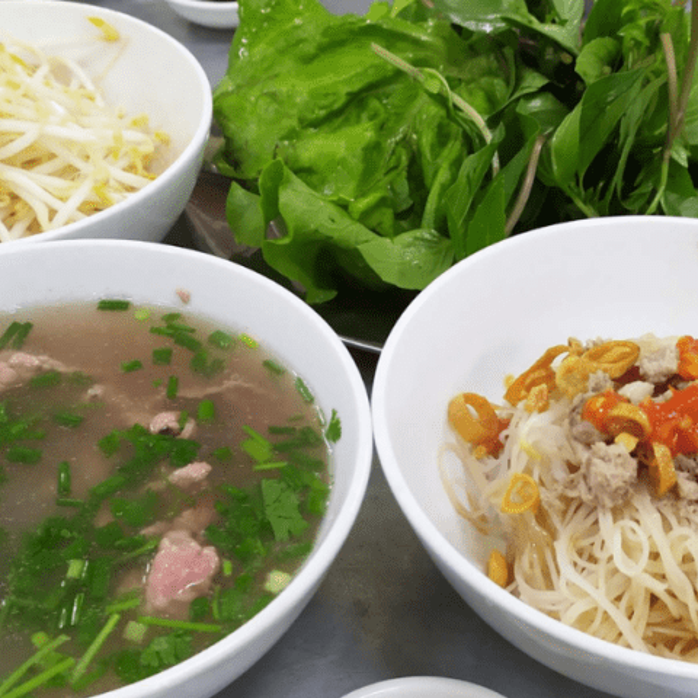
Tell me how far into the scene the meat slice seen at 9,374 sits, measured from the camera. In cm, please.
45.8cm
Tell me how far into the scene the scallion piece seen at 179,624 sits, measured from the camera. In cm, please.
38.9cm
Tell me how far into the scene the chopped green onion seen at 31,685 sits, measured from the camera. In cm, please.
37.5cm
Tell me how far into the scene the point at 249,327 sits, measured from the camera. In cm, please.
46.1cm
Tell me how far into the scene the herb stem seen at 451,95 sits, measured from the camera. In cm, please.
51.7cm
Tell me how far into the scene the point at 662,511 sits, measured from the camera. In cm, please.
40.6cm
